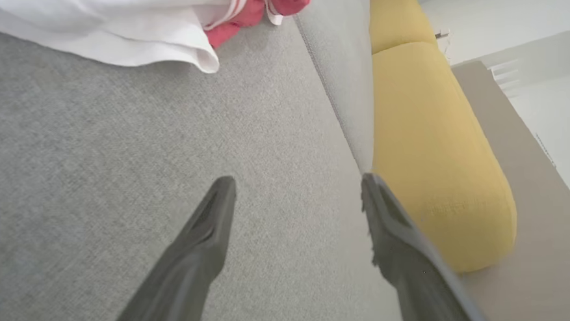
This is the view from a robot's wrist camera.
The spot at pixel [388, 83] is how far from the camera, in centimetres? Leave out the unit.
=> 132.7
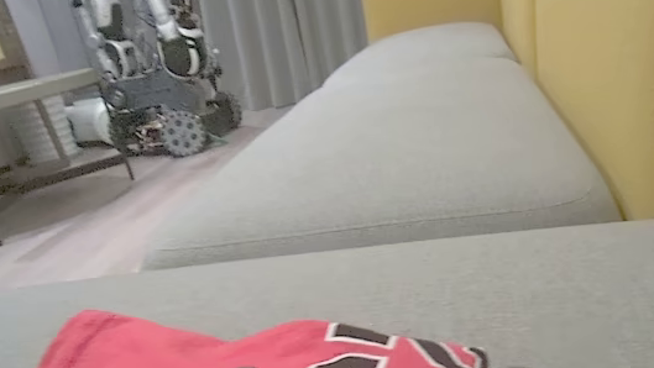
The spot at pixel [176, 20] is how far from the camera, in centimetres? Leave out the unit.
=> 304.6
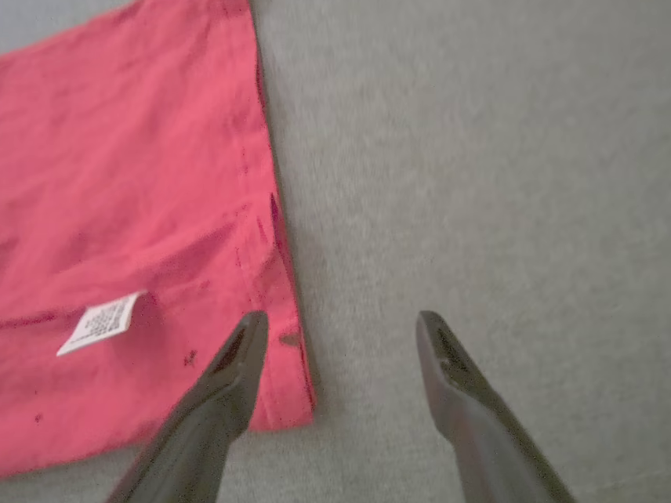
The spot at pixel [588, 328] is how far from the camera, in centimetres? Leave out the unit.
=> 12.2
